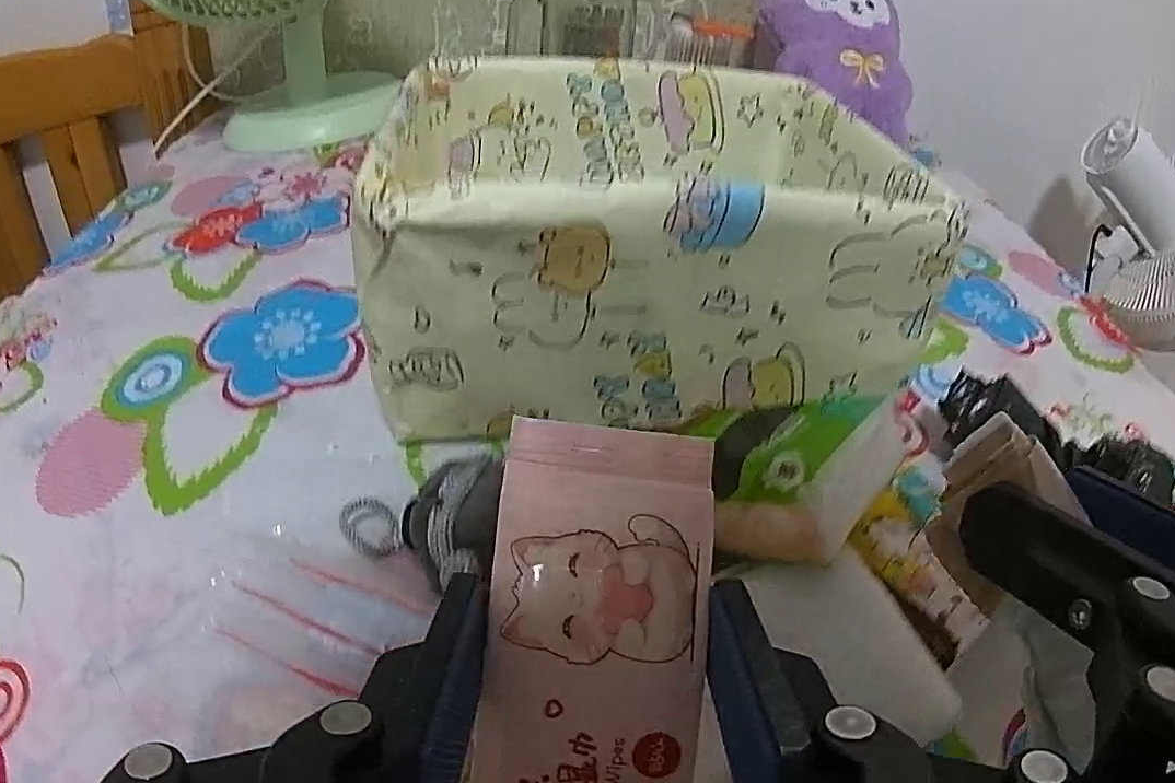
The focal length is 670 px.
Operator: Turning the picture a quarter turn clockwise, is the purple plush then above or below the cartoon cat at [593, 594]?
(1) above
(2) below
Robot: (2)
Operator: If a waterline drawn on the image rose steadily from its bottom edge, which of the cartoon cat or the purple plush would it reach last?
(1) the purple plush
(2) the cartoon cat
Robot: (1)
Operator: If the cartoon cat and the purple plush swapped places, would the cartoon cat look bigger to the camera afterward?
(1) yes
(2) no
Robot: (2)
Operator: Is the x-value of the purple plush larger than that of the cartoon cat in the image?
(1) yes
(2) no
Robot: (1)
Operator: If the gripper ignored the item closer to the image's top edge, which of the cartoon cat or the purple plush would it pick?
(1) the purple plush
(2) the cartoon cat
Robot: (2)
